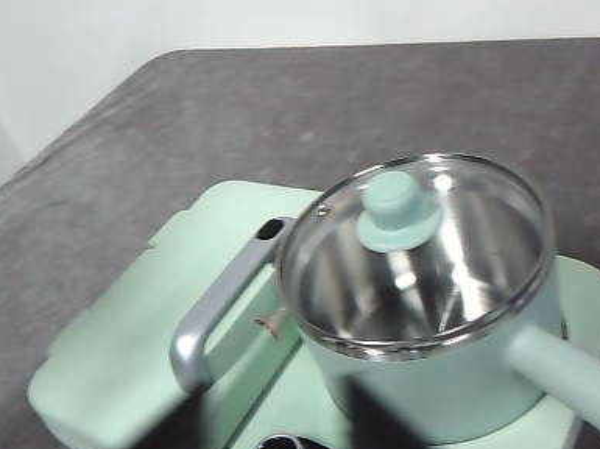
Quick one: lateral offset from the jaws to the lid located at (432, 267)? Round it. Reply in plain English.
=> I'd say 9 cm right.
In the approach direction, what's the distance between the fingertips and the lid located at (432, 267)? Round it. Reply in plain English.
=> Close to 24 cm.
